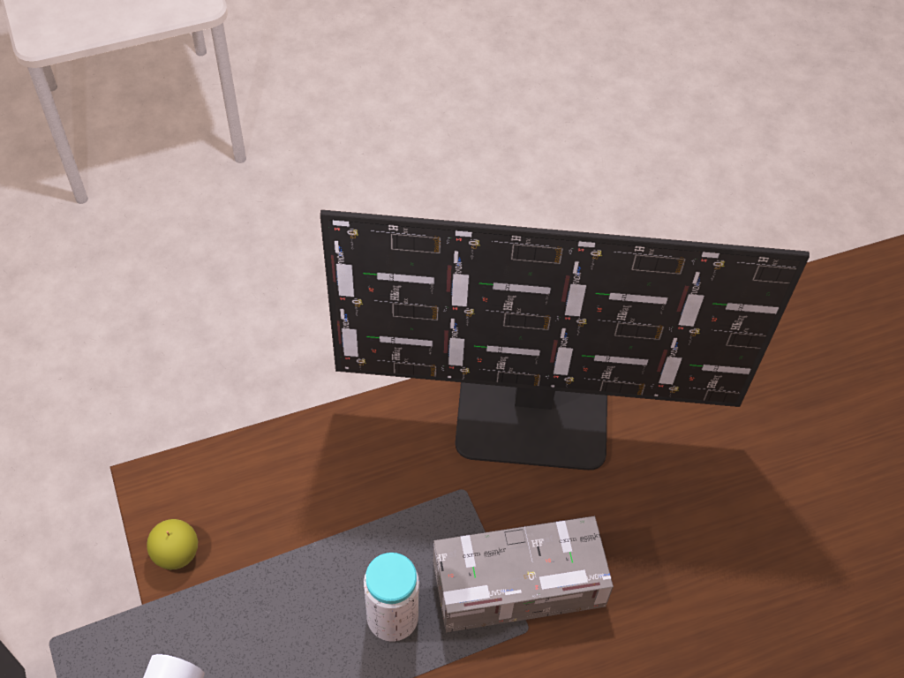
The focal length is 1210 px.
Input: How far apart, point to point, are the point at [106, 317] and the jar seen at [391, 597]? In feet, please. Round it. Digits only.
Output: 5
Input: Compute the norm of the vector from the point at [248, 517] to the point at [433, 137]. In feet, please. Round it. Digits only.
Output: 5
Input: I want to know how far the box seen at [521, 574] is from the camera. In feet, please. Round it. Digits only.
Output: 5
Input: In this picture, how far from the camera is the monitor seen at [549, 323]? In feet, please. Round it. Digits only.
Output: 5
